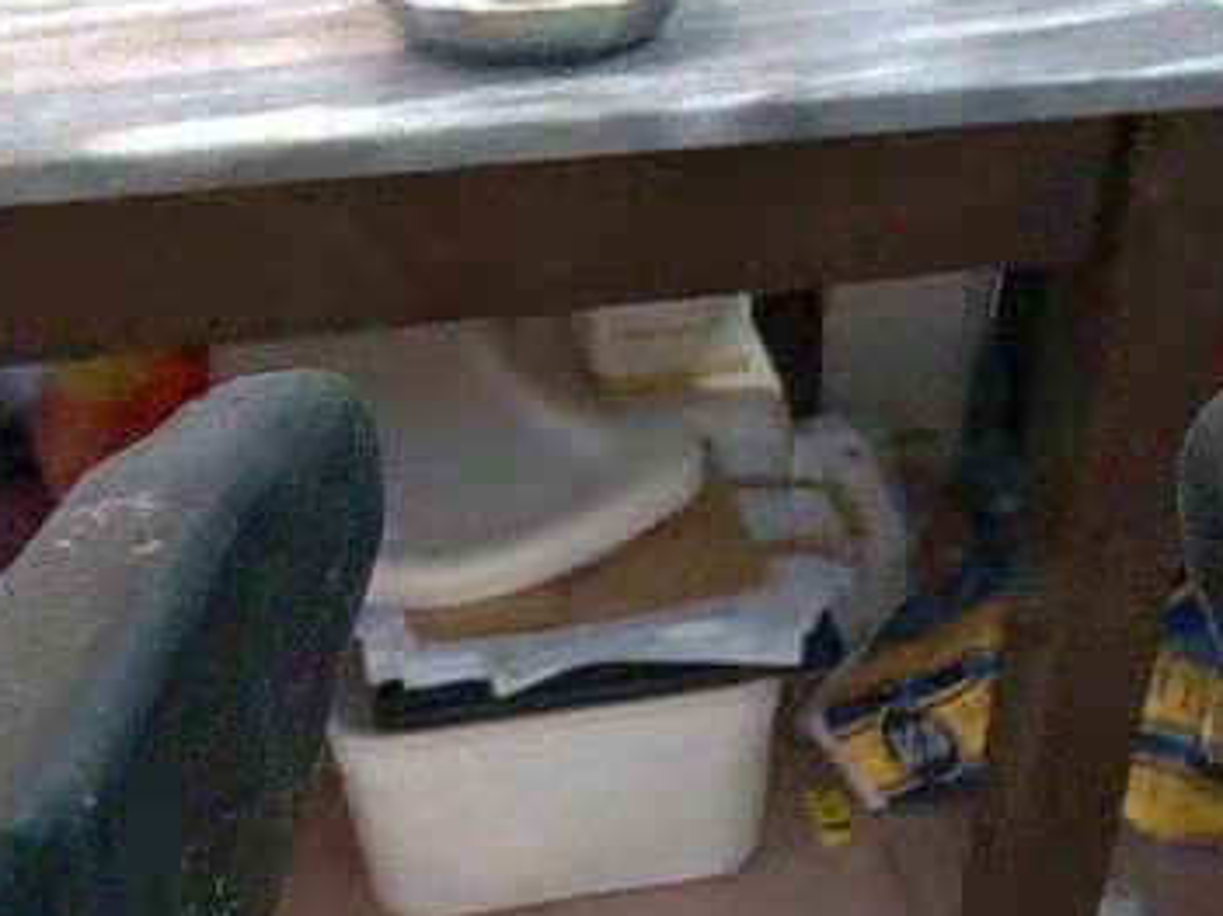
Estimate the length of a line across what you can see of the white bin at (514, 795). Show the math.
True size ≈ 29.0 cm
Edges: (347, 787), (761, 807)
Apparent size = √((761 - 347)² + (807 - 787)²) = 414 px
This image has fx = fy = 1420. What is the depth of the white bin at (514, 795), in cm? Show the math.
Depth = focal length × true size / apparent size = 1420 × 29.0 / 414 = 99.5 cm
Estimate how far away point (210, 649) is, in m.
0.069
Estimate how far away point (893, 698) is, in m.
1.018
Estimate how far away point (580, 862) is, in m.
1.012
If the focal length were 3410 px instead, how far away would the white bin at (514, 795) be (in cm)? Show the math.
Depth = focal length × true size / apparent size = 3410 × 29.0 / 414 = 238.9 cm
